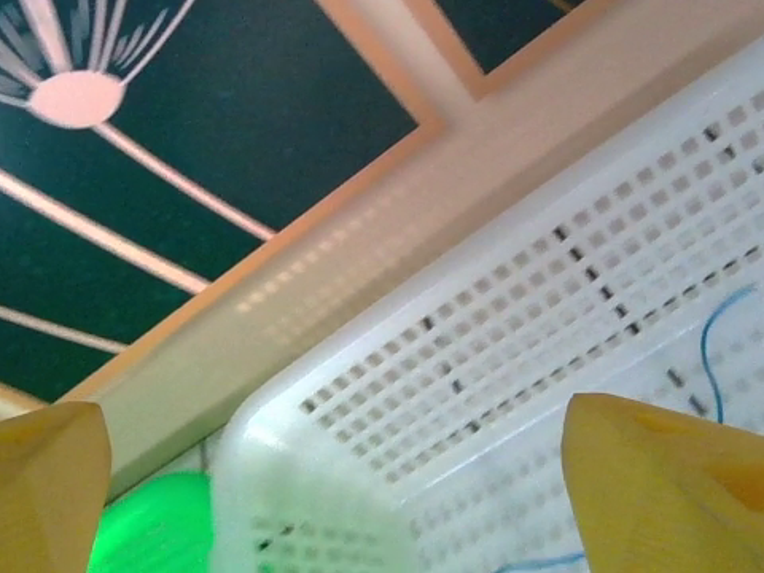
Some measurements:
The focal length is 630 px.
**The white basket near column 398, row 456: left or right of the hand?**
That's right.

**On which side, left or right, of the fingers is the green basket near column 156, row 529?**
I'm going with left.

**How far forward is the white basket near column 398, row 456, measured from the fingertips along where the gripper points?**
Close to 6.6 inches.

**How far is the green basket near column 156, row 529 from the tool's pointing line, up or down, in the wrist camera image?**
A correction of 9.2 inches down.

